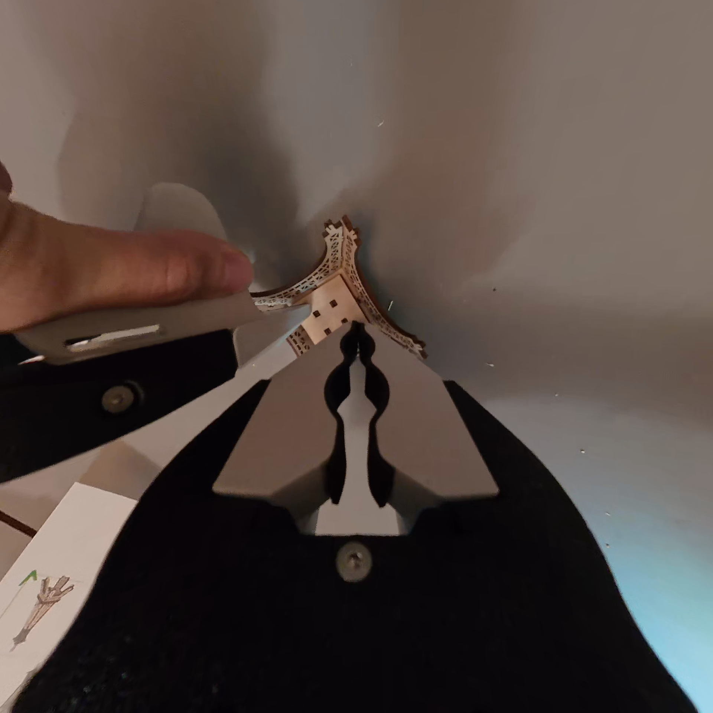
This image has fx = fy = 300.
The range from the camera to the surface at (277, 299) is 6 in.
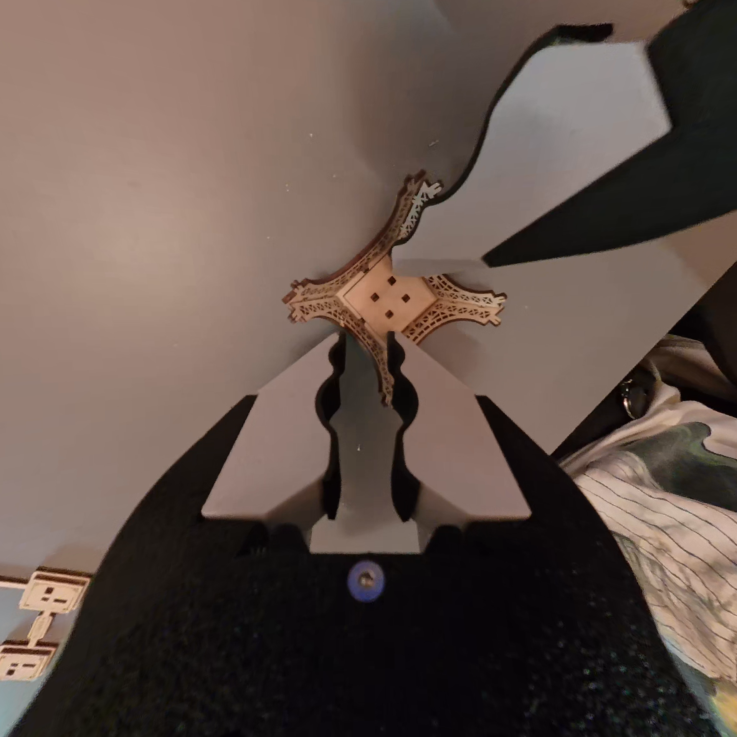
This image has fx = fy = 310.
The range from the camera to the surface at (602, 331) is 8 in.
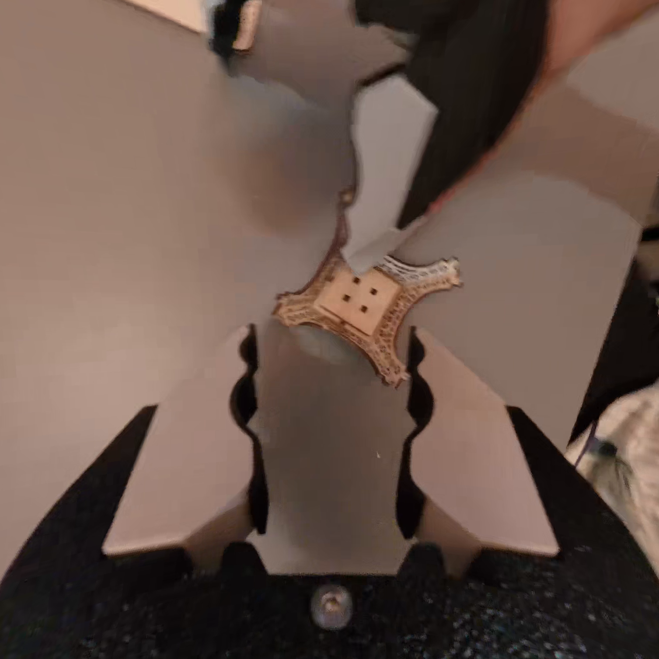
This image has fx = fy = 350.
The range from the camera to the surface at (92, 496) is 3 in.
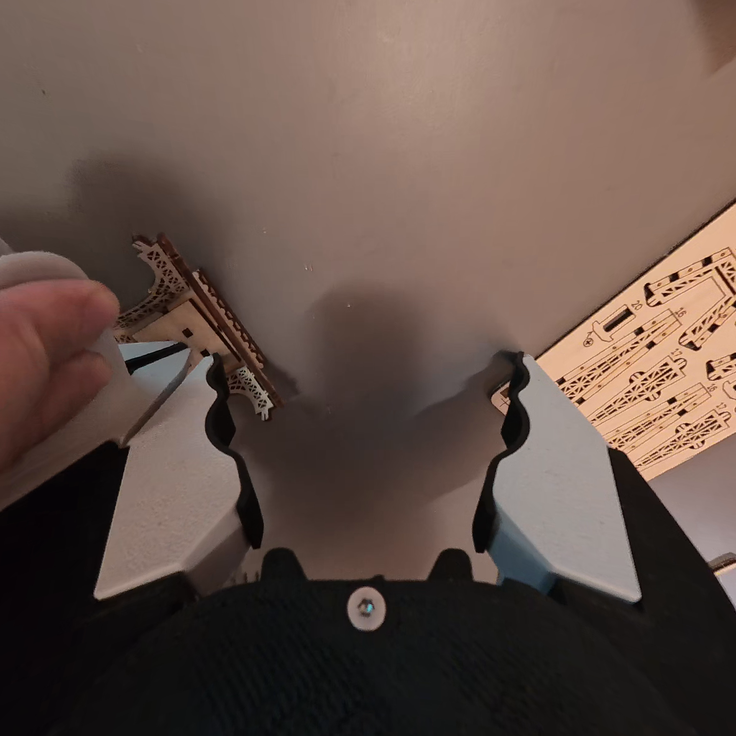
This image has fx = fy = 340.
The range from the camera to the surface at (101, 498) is 3 in.
